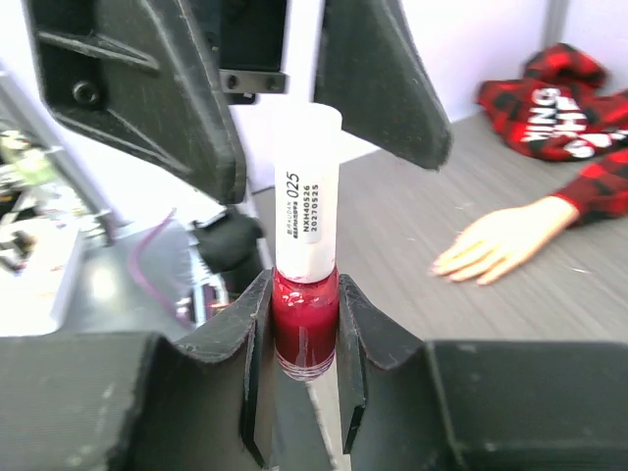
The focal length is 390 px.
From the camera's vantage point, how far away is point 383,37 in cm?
13.3

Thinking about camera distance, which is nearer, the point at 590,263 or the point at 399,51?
the point at 399,51

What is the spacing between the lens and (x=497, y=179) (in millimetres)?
646

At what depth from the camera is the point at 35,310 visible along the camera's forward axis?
1.951 ft

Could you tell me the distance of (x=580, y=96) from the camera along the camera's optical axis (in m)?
0.68

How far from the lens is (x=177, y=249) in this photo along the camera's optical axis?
27.75 inches

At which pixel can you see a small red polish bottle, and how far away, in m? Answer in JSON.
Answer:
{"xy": [305, 315], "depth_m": 0.107}

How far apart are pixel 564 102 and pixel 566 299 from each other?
377 millimetres

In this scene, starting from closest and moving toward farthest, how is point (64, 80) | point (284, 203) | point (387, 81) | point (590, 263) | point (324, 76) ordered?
point (284, 203) → point (64, 80) → point (387, 81) → point (324, 76) → point (590, 263)

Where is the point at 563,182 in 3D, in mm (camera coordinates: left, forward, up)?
(-395, 606, 85)

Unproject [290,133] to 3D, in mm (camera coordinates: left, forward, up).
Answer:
(5, 82, 22)

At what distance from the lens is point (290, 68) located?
713 mm

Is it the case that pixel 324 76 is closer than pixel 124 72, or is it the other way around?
pixel 124 72

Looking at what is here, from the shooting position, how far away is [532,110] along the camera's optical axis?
0.67 meters

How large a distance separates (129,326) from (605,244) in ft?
2.27

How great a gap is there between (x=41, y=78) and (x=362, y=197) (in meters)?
0.60

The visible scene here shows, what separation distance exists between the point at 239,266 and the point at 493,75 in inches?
27.89

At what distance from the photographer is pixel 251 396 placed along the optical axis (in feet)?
0.25
